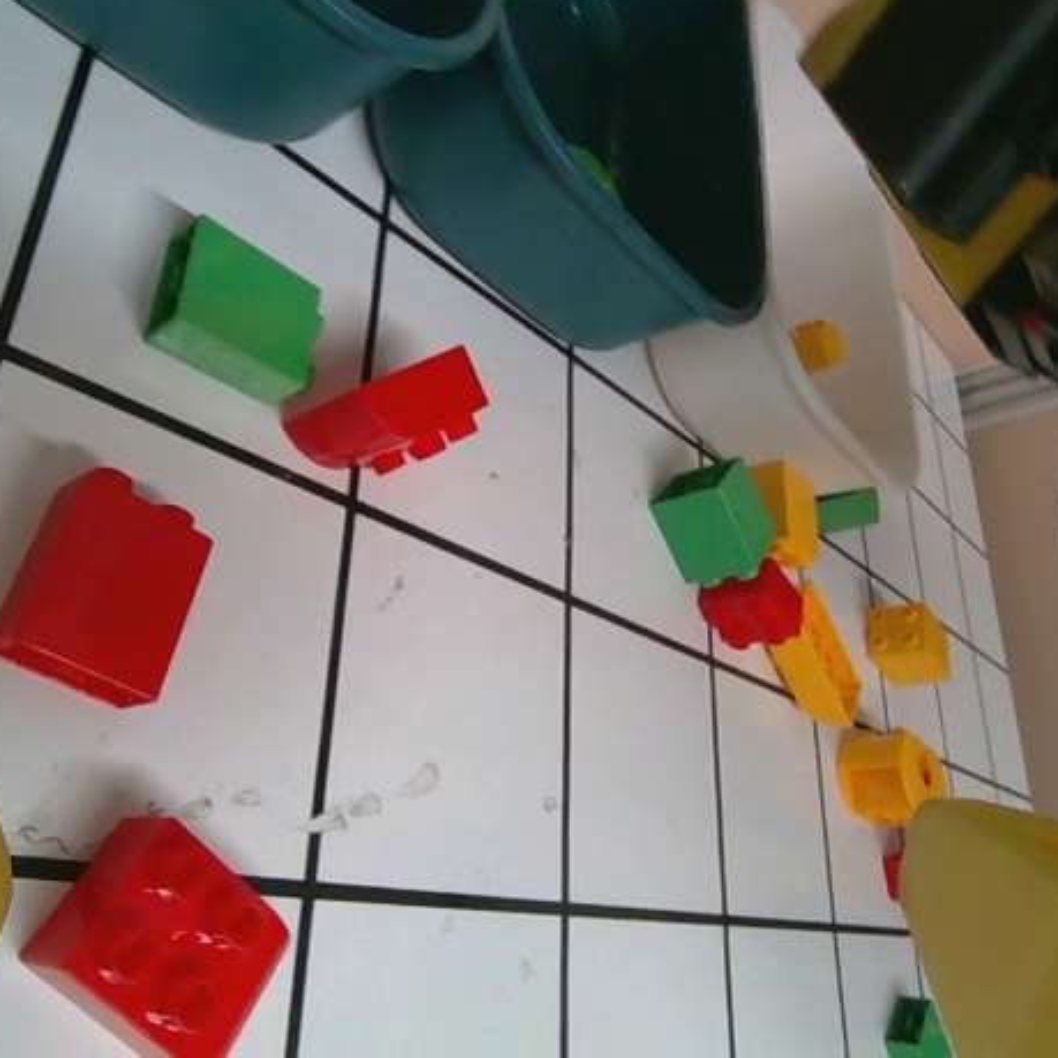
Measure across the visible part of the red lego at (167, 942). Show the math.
Physical size ≈ 4.3 cm
Edges: (81, 877), (251, 1006)
Apparent size = √((251 − 81)² + (1006 − 877)²) = 213 px
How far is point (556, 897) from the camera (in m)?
0.28
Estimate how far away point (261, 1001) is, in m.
0.20
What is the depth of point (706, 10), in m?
0.42
